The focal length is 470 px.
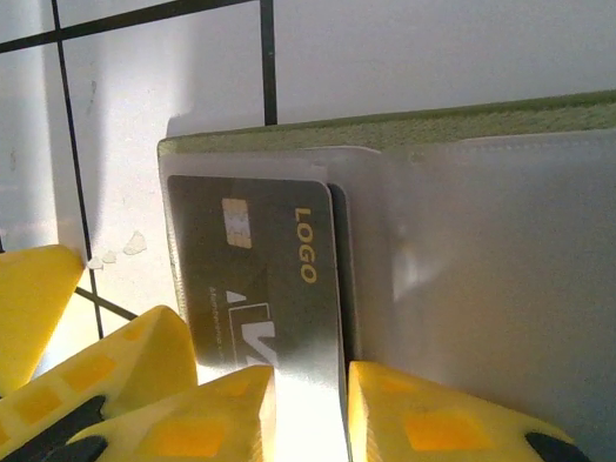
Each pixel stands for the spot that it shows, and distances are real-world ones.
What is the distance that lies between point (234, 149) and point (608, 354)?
0.083m

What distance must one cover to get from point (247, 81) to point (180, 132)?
0.099 ft

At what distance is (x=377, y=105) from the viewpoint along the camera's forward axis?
0.089 m

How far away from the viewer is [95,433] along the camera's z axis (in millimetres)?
66

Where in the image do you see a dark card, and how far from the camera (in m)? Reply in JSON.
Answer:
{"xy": [261, 270], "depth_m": 0.104}

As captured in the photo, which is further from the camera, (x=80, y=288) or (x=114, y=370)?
(x=80, y=288)

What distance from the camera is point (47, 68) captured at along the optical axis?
168 mm

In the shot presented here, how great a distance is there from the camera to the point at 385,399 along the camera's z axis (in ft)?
0.245

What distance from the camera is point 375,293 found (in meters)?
0.092

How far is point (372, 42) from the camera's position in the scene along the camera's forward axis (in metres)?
0.086

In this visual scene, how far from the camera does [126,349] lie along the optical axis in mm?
113

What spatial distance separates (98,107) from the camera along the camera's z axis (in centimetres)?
15.2

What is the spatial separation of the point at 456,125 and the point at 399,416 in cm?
4.8

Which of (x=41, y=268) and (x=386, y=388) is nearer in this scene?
(x=386, y=388)

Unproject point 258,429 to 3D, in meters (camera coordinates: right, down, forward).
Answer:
(-0.007, 0.029, 0.069)

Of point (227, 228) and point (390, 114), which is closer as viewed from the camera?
point (390, 114)

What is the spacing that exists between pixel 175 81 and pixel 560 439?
116 mm

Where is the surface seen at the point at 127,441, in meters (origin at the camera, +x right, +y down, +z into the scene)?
(-0.025, 0.029, 0.063)
